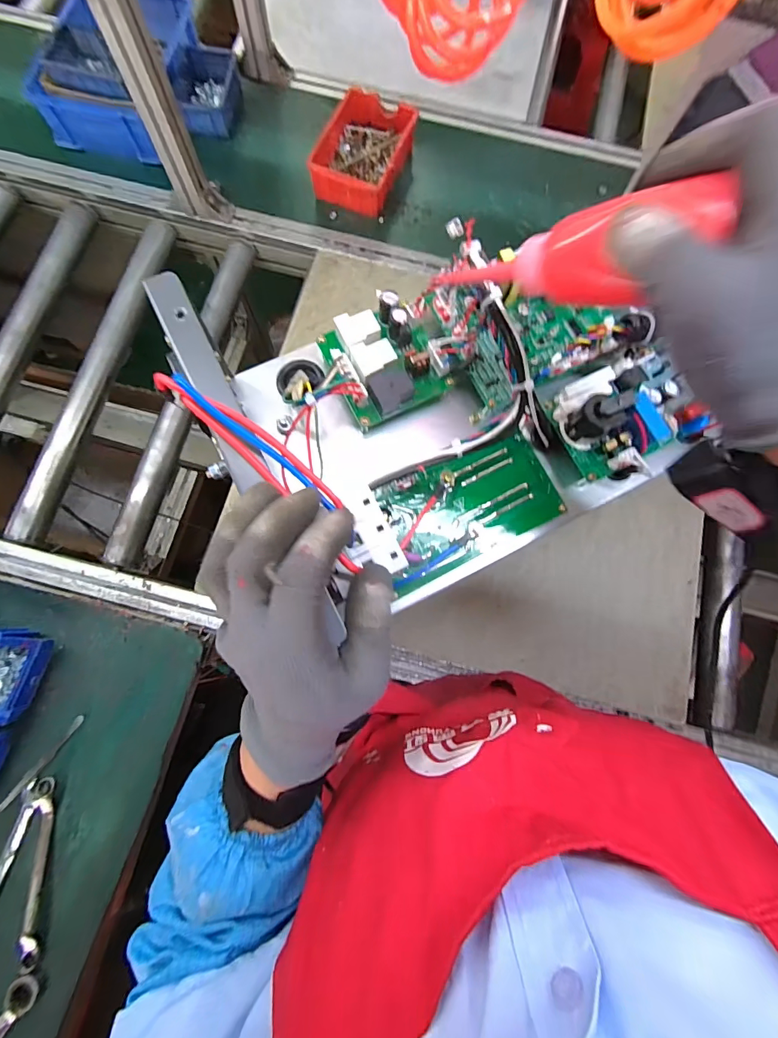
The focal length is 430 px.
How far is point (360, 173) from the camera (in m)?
0.726
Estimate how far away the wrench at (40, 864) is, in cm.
49.2
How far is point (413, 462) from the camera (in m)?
0.241
